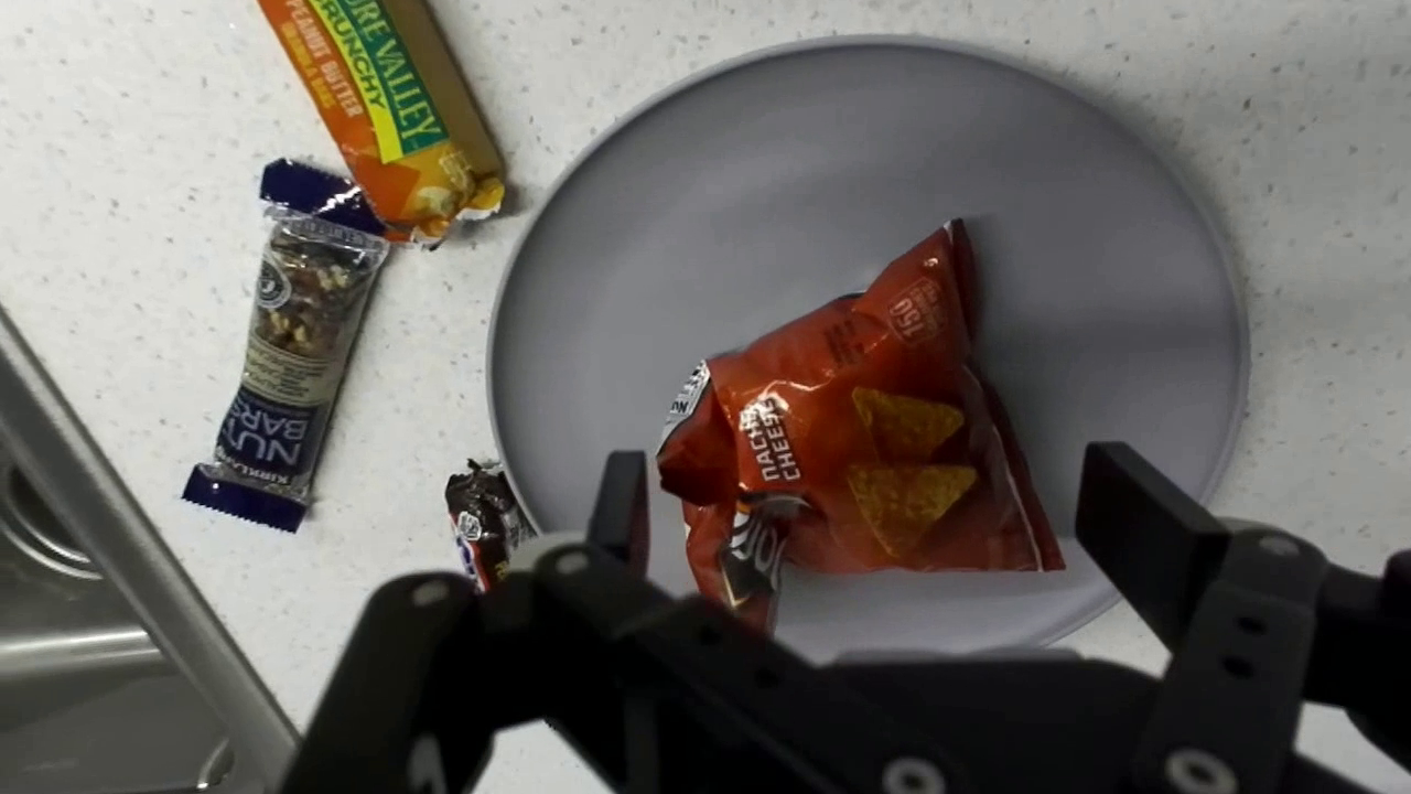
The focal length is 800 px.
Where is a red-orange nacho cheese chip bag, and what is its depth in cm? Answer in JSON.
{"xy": [840, 459], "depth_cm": 24.7}
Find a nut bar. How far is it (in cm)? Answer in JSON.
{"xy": [325, 249], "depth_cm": 28.1}
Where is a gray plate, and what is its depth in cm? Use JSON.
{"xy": [736, 207], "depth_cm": 27.0}
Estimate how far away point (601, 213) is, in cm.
27.2
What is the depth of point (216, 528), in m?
0.369
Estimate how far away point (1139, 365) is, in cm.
28.1
